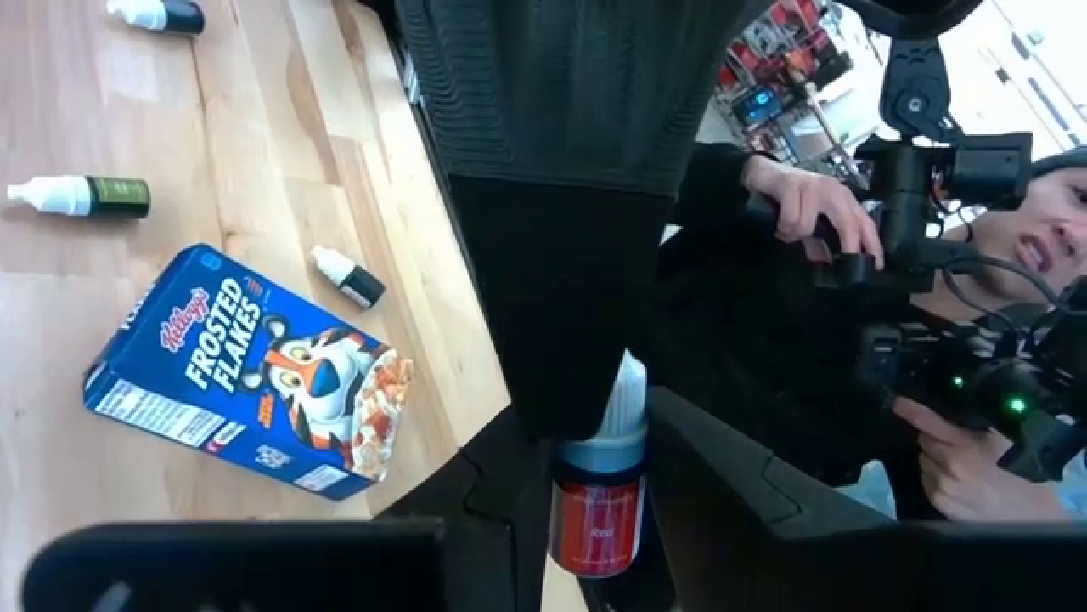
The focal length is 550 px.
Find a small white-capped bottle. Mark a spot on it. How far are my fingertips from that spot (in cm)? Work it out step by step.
Where the fingertips would meet: pixel (599, 408), depth ≈ 11.0 cm
Small white-capped bottle: pixel (342, 271), depth ≈ 33.4 cm
Forward = object depth − fingertip depth = 33.4 − 11.0 = 22.4 cm
Right of the fingertips ≈ -13.5 cm
Down from the fingertips ≈ -4.4 cm
Total distance = √(forward² + right² + down²) = √(22.4² + (-13.5)² + (-4.4)²) = 26.5 cm
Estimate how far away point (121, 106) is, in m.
0.292
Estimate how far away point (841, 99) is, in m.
3.462
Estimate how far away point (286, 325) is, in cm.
26.1
